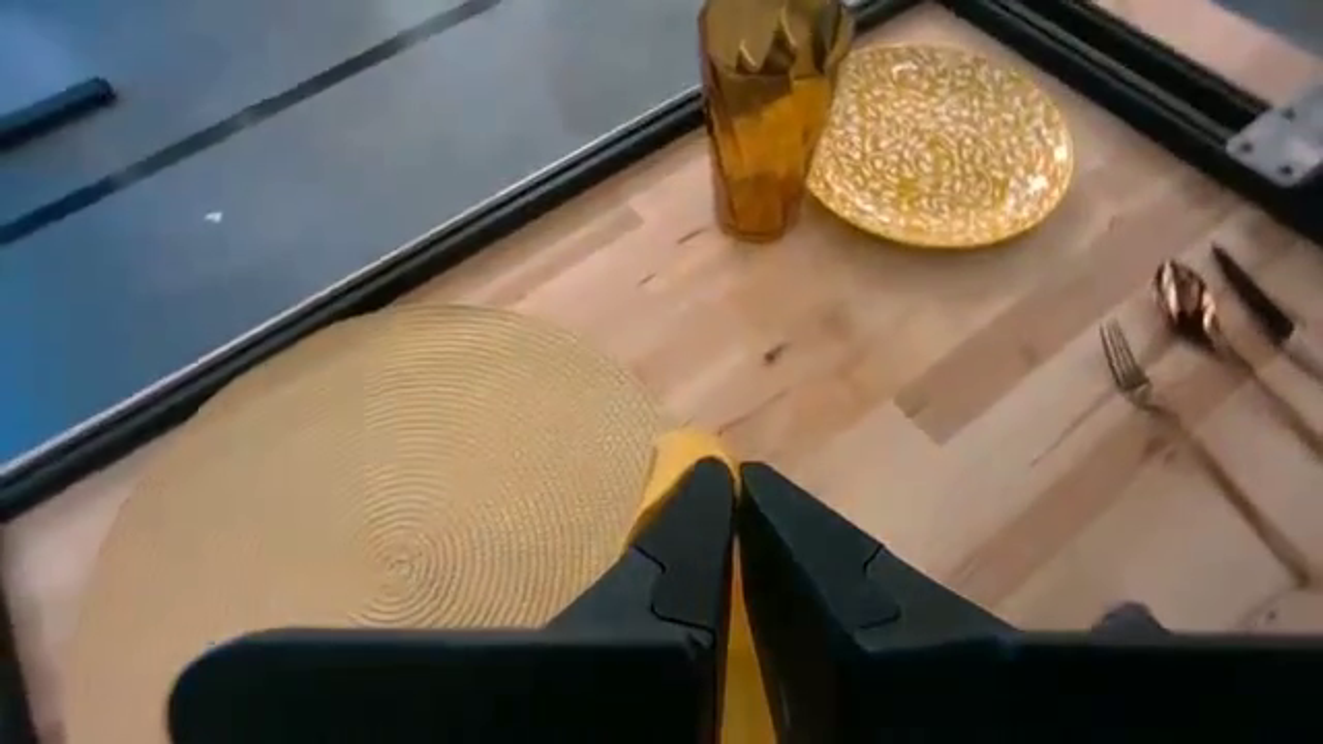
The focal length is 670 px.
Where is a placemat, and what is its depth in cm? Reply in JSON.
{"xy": [393, 480], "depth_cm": 42.8}
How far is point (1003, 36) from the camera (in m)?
0.59
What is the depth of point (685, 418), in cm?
43.8
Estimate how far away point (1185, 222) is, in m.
0.49
